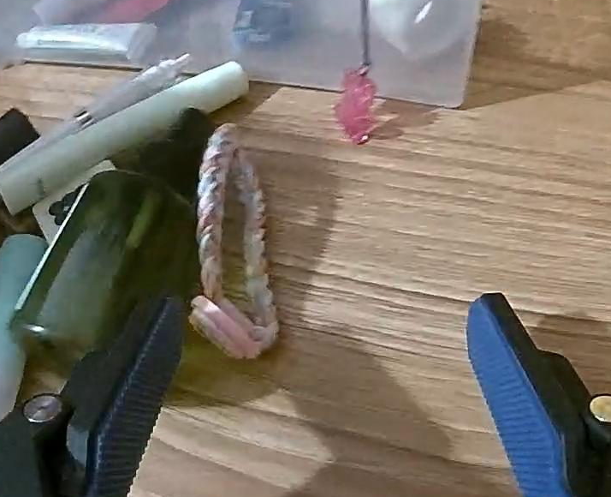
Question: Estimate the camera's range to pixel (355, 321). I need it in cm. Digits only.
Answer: 15.1

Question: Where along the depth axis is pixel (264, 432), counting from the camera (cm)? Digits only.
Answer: 13.5

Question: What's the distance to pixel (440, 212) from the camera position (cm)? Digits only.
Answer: 17.0

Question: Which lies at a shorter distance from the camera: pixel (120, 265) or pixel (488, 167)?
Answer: pixel (120, 265)

